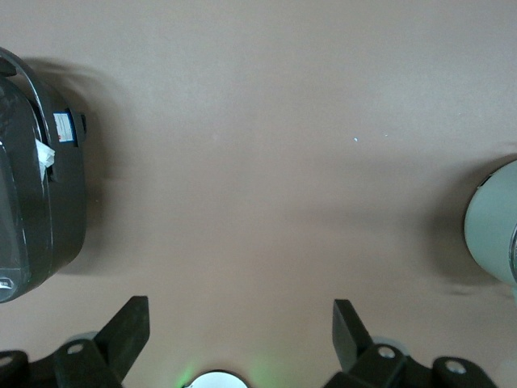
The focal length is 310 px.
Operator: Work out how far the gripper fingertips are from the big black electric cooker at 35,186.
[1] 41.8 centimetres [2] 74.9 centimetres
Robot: 1
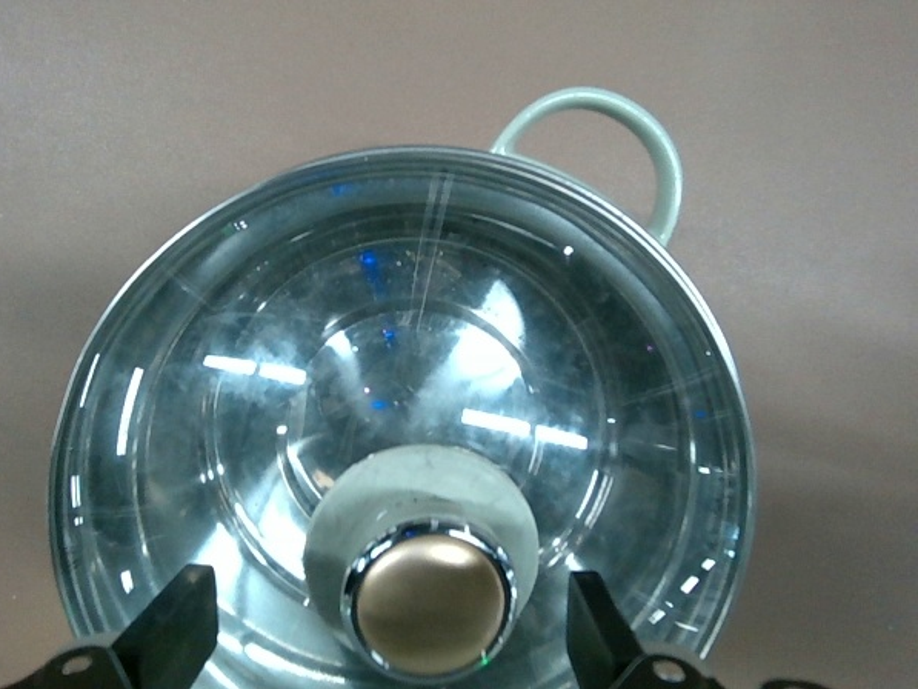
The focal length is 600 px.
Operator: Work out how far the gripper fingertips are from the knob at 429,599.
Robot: 2.6 centimetres
